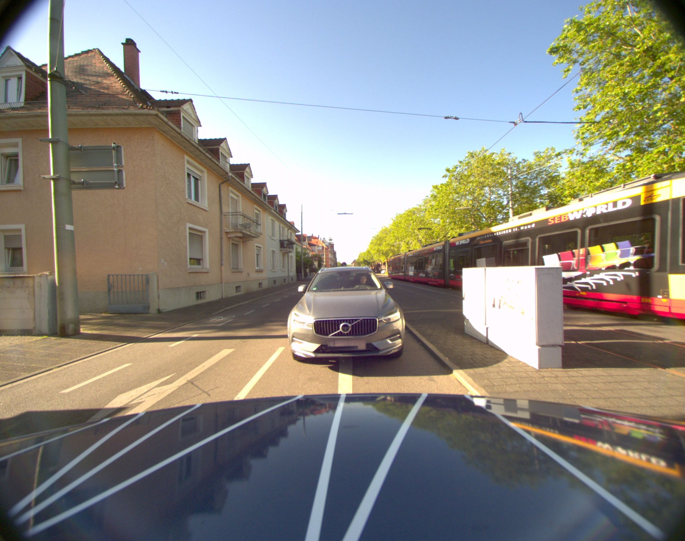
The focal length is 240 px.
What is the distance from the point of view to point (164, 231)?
9.74m

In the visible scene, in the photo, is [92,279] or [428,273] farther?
[428,273]

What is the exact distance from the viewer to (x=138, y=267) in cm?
925

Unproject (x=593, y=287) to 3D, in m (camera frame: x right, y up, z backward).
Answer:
(6.82, -0.38, -6.58)

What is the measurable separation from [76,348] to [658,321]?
13.2 metres

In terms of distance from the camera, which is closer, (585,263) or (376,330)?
(376,330)

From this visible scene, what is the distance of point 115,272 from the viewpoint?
9.23m

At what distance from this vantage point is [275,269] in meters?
25.1

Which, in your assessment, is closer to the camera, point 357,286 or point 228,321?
point 357,286

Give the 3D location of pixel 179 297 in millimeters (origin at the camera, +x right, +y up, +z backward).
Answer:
(-7122, -1070, -10453)

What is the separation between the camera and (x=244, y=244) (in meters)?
17.2

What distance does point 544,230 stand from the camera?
27.2 feet

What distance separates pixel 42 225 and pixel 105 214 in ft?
8.09

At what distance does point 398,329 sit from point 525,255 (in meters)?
12.0

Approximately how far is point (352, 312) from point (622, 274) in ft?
23.2

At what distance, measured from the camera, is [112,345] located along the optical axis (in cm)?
591

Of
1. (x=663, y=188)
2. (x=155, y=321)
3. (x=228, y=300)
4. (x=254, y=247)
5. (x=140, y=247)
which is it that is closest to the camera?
(x=663, y=188)

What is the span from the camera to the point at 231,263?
1567 centimetres

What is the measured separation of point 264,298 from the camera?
15.3 m

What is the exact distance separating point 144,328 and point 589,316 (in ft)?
44.6

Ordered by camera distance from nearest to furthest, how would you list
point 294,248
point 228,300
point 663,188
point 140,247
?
point 663,188
point 140,247
point 228,300
point 294,248

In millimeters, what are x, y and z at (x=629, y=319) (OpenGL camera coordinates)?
(6911, -1127, -5812)

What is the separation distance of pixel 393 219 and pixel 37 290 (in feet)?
199
